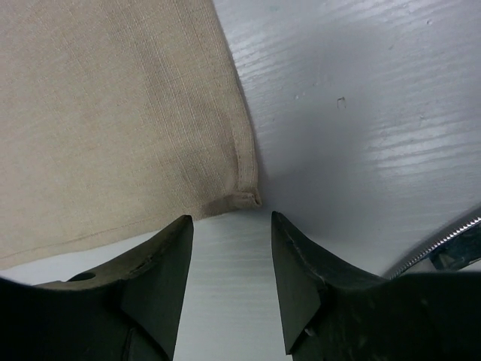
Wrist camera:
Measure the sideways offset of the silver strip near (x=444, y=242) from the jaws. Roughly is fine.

9 cm to the right

